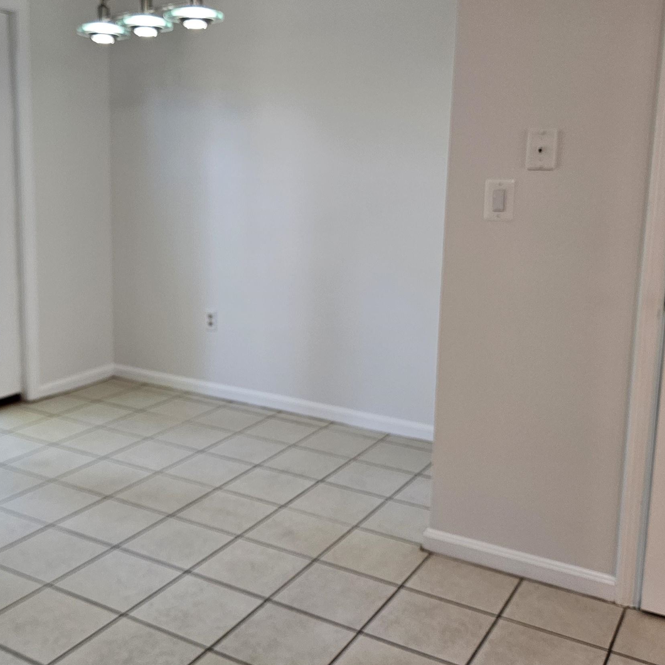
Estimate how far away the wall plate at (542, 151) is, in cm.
243.3
